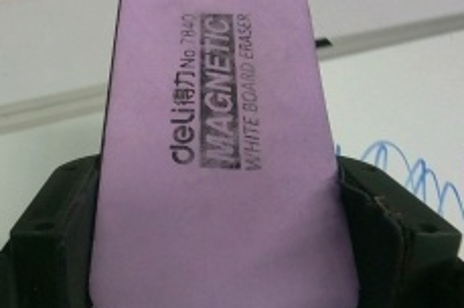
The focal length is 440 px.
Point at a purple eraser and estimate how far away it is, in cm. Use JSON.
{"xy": [223, 260], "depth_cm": 8.0}
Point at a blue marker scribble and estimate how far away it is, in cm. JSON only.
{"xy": [381, 152], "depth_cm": 24.2}
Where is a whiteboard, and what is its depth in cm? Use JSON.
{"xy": [462, 108], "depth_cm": 27.9}
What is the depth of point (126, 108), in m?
0.094
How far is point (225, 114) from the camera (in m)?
0.093
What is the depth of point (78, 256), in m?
0.073
